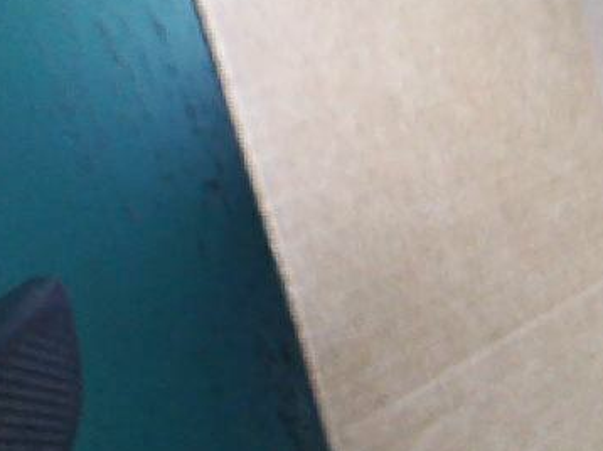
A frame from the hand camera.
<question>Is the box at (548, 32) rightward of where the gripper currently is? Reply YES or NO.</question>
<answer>YES.</answer>
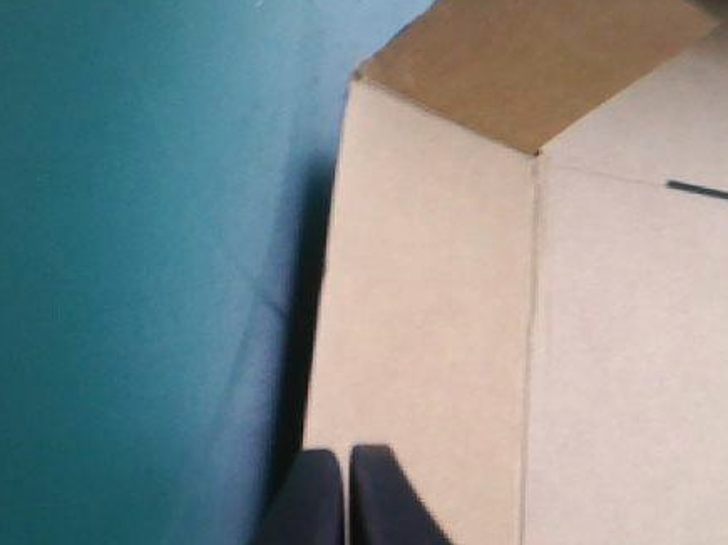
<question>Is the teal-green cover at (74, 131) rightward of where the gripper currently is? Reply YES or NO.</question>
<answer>NO.</answer>
